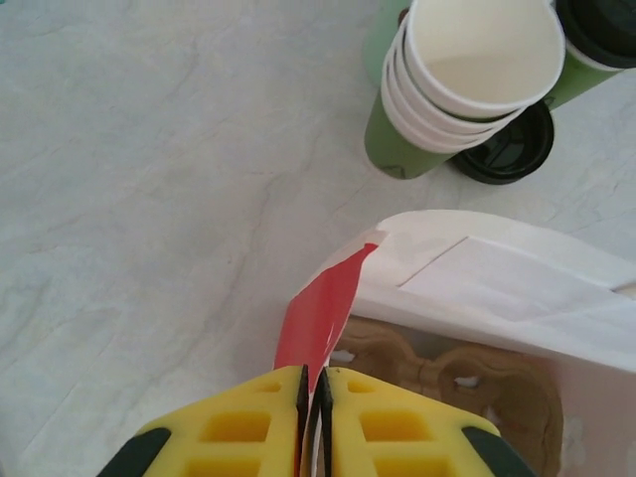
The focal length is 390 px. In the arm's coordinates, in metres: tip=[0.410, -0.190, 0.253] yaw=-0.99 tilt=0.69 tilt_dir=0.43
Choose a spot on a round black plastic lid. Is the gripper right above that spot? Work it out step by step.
Round black plastic lid: at (590, 47)
Where the gripper would land: (280, 346)
Offset right in the picture: about 0.213 m
Offset up in the picture: about 0.206 m
Picture right, in the arm's axes = (cos(yaw), sin(yaw)) = (cos(-0.99), sin(-0.99)) = (0.549, -0.836)
Picture up, in the arm's axes = (-sin(yaw), cos(yaw)) = (0.836, 0.549)
Move = offset right * picture right + offset up * picture up = 0.213 * (0.549, -0.836) + 0.206 * (0.836, 0.549) = (0.289, -0.065) m
Target = tip + move = (0.410, -0.190) + (0.289, -0.065) = (0.699, -0.255) m
Distance to move = sqrt(0.289^2 + (-0.065)^2) = 0.296 m
Lined up (within 0.02 m)? 0.296 >= 0.02, so no
